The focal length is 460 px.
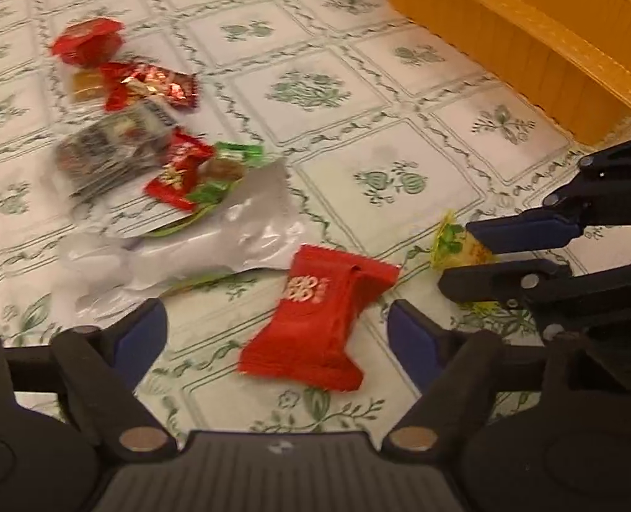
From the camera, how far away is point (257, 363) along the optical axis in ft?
0.59

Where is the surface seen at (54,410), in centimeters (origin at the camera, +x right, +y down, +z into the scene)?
(-10.6, 6.8, 16.4)

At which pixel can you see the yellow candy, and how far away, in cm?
(456, 244), 20.7 cm

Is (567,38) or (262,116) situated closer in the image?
(262,116)

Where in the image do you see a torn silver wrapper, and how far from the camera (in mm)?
(199,249), 195 mm

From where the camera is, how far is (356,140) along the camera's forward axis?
267 millimetres

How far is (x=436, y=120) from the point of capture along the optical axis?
282 mm

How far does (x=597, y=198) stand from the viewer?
0.17 metres

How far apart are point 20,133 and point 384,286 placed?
0.24 m

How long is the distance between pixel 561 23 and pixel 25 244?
0.50m

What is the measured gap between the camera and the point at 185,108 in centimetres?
27.0

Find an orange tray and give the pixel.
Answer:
(527, 14)

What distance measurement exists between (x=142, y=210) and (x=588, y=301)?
208mm

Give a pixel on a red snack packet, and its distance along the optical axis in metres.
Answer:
(317, 321), 0.176 metres

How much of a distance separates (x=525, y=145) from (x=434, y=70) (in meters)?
0.09

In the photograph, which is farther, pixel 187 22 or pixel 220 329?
pixel 187 22

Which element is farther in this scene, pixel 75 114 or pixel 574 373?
pixel 75 114

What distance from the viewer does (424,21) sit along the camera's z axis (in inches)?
13.37

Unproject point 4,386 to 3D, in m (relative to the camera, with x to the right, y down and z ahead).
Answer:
(-0.056, 0.026, 0.069)

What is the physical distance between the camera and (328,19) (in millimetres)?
340

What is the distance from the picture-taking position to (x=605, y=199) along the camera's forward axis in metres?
0.17
